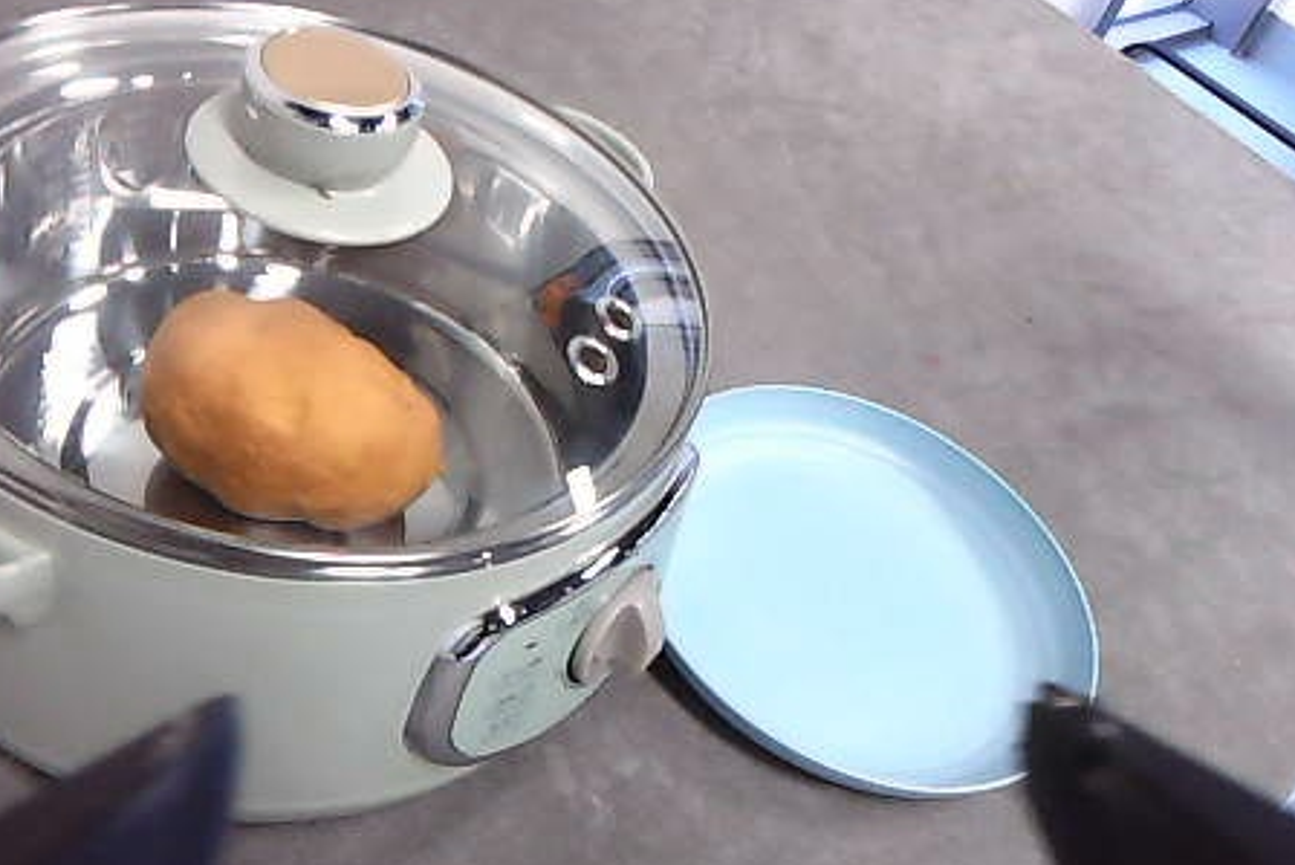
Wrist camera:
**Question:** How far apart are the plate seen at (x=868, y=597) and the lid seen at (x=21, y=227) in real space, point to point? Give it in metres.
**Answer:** 0.334 m

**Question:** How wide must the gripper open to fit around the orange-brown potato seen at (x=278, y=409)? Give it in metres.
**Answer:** 0.089 m

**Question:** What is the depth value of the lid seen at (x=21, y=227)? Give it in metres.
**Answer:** 0.394 m

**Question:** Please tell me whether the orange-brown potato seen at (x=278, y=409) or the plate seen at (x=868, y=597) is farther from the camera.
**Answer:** the plate

